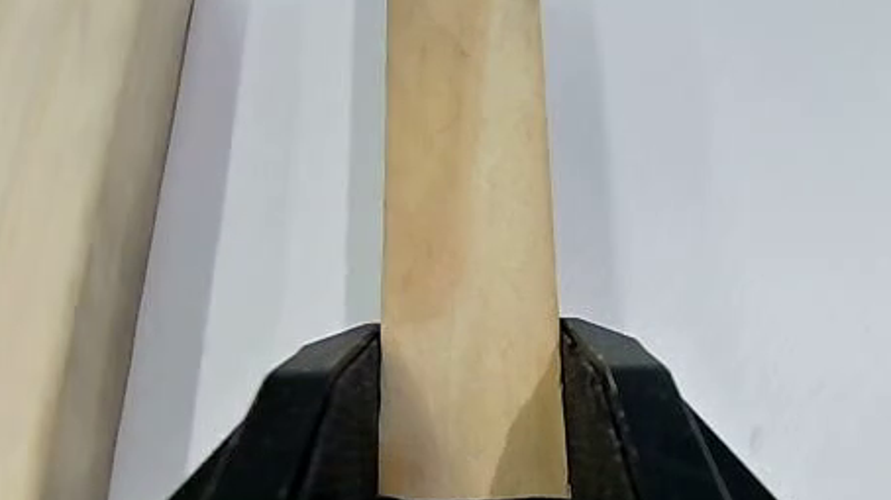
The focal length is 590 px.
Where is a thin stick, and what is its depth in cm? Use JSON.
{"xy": [470, 99], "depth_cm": 11.1}
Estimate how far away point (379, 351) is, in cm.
9.7
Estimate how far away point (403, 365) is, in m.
0.096
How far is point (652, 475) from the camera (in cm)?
6.2
